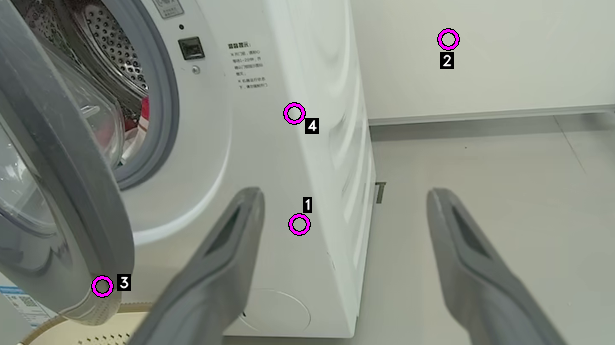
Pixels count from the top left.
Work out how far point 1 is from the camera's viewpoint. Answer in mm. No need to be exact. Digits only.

507

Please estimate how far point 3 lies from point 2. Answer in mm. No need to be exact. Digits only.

854

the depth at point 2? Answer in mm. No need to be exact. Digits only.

937

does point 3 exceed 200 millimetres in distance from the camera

yes

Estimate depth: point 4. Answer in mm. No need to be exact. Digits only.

429

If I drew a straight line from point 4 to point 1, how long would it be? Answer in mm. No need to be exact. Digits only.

145

